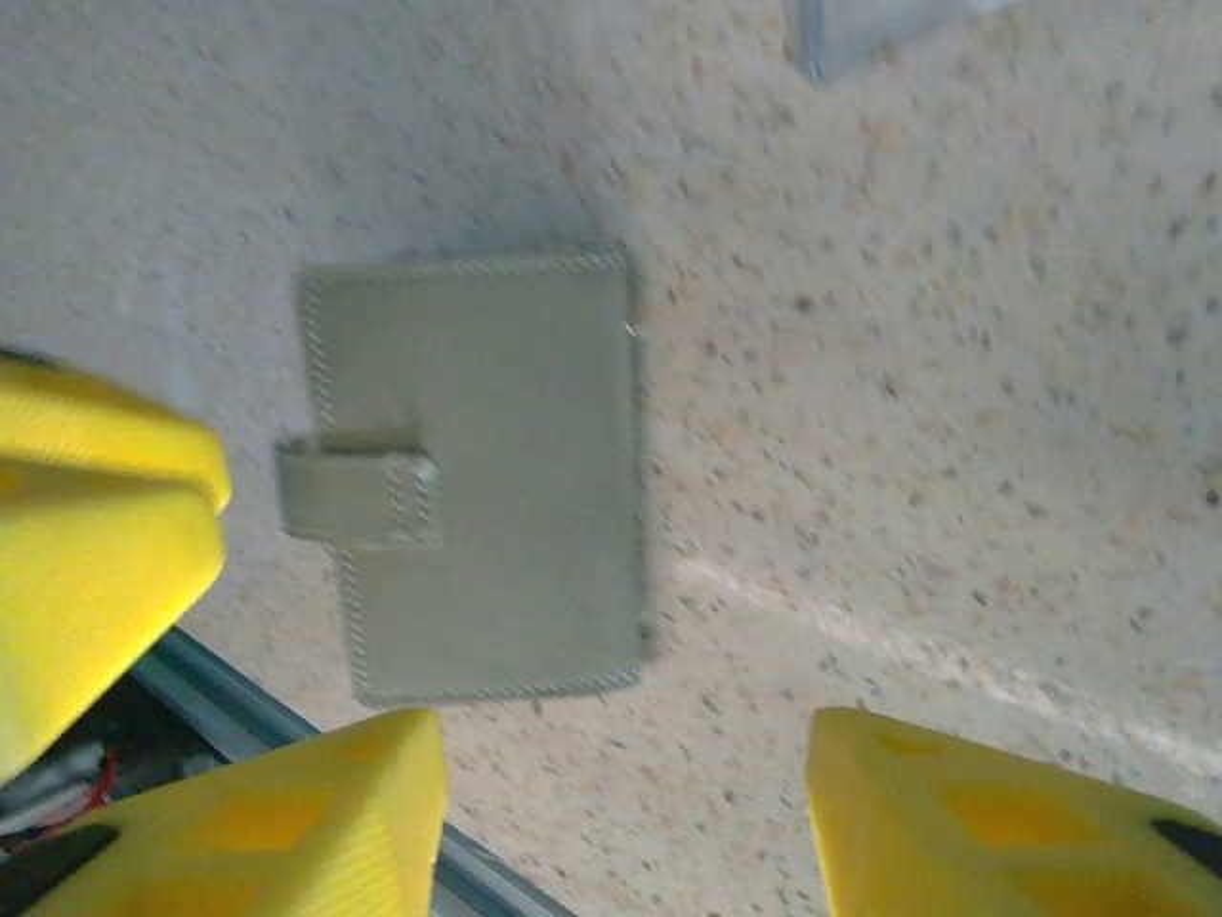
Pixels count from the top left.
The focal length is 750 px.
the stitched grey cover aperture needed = 0.08 metres
